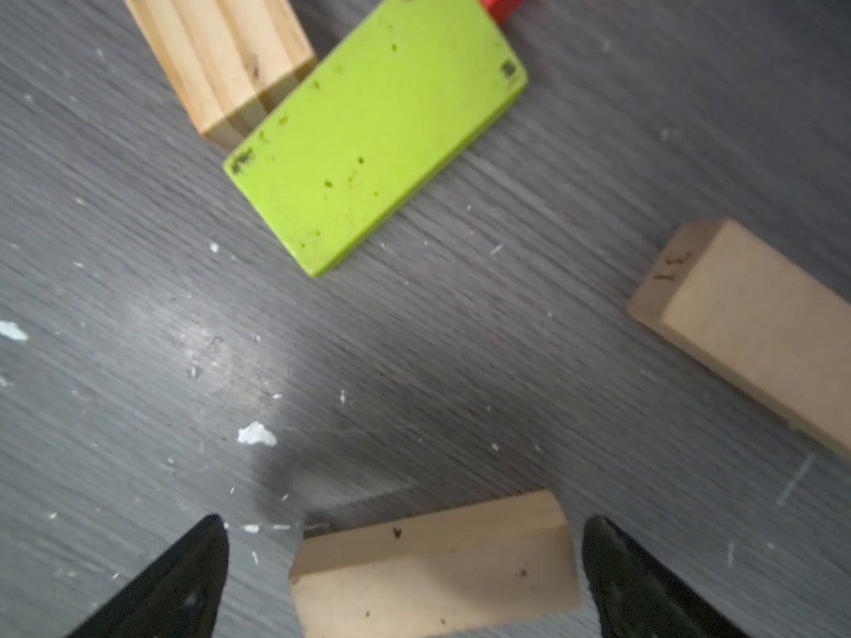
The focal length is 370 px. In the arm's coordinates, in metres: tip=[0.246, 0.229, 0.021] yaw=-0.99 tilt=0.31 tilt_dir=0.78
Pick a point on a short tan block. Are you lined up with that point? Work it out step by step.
Short tan block: pixel (432, 572)
Going straight down, the gripper lands at: (409, 518)
Error right in the image ≈ 0.007 m
Error up in the image ≈ -0.008 m
Image right, in the arm's axes = (cos(yaw), sin(yaw)) = (cos(-0.99), sin(-0.99)) = (0.549, -0.836)
Image up, in the arm's axes = (-sin(yaw), cos(yaw)) = (0.836, 0.549)
Move = error right × image right + error up × image up = 0.007 × (0.549, -0.836) + (-0.008) × (0.836, 0.549) = (-0.003, -0.010) m
Target = tip + move = (0.246, 0.229) + (-0.003, -0.010) = (0.243, 0.219) m
Length of the move = √((-0.003)² + (-0.010)²) = 0.010 m
Lined up (within 0.02 m)? 0.010 < 0.02, so yes
